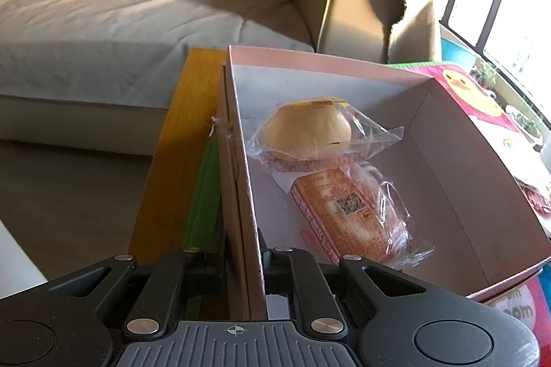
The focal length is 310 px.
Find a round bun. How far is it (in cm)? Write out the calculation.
Position in the image: (304, 131)
Opposite edges: (258, 136), (350, 125)
Apparent span = √((350 - 258)² + (136 - 125)²) = 93 px
Real span ≈ 6.0 cm
Depth = focal length × real span / apparent span = 310 × 6.0 / 93 = 20.0 cm
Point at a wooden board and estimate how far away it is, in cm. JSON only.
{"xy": [158, 232], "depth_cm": 19.1}
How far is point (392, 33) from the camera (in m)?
0.582
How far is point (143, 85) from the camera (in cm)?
67.9
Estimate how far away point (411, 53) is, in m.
0.602
